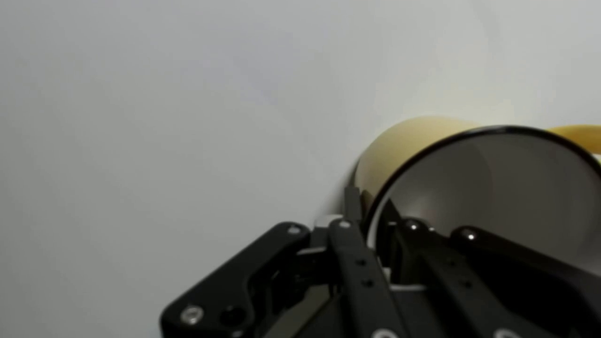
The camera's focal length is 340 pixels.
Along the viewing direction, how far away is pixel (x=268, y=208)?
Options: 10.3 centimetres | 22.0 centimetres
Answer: 22.0 centimetres
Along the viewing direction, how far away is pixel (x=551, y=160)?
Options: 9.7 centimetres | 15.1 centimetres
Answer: 15.1 centimetres
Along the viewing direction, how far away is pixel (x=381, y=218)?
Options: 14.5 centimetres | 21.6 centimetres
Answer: 14.5 centimetres
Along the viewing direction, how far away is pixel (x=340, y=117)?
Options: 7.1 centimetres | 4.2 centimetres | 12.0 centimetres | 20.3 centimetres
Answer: 20.3 centimetres
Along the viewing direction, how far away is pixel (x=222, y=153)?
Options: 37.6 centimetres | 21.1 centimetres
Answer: 21.1 centimetres
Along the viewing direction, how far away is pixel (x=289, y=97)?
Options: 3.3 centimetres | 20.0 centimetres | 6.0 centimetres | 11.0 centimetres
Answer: 20.0 centimetres
